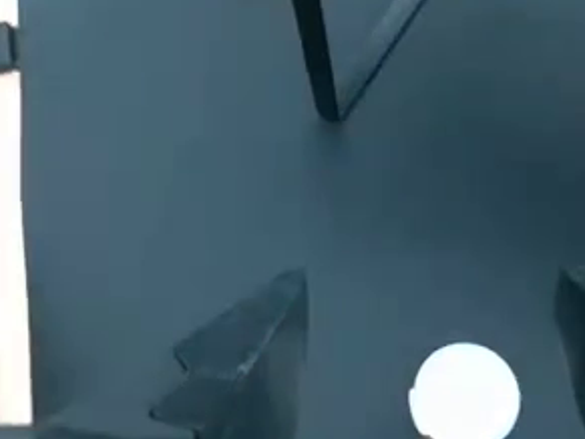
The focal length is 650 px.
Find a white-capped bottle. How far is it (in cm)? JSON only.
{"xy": [465, 399], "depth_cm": 16.3}
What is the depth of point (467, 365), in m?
0.167
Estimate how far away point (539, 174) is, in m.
0.257
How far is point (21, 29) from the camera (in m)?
0.302
